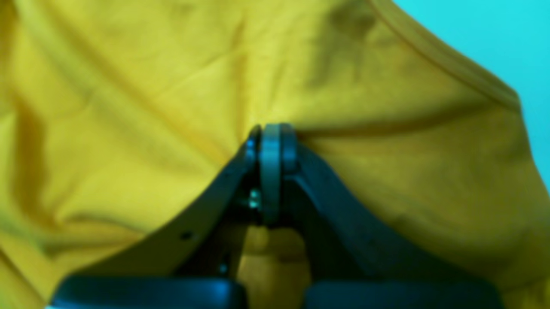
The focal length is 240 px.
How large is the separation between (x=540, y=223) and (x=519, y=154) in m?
0.03

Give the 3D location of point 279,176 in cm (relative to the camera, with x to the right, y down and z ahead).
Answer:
(0.2, 0.8, 9.0)

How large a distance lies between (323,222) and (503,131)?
0.371 ft

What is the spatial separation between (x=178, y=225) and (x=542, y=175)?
0.17 metres

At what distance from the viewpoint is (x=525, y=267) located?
0.11 metres

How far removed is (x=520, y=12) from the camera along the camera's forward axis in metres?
0.12

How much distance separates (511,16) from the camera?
0.381 ft

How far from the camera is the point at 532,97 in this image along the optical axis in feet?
0.38

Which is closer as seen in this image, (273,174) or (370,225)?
(370,225)

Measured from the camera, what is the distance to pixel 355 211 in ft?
0.22

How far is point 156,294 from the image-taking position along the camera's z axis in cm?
3.7

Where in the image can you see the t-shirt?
(128, 106)

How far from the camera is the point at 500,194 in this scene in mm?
109

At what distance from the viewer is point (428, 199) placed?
111 millimetres

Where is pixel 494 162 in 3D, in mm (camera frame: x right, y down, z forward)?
(105, 4, 112)

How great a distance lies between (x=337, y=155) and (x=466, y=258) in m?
0.07

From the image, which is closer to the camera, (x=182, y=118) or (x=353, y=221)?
(x=353, y=221)

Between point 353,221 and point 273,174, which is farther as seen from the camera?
point 273,174
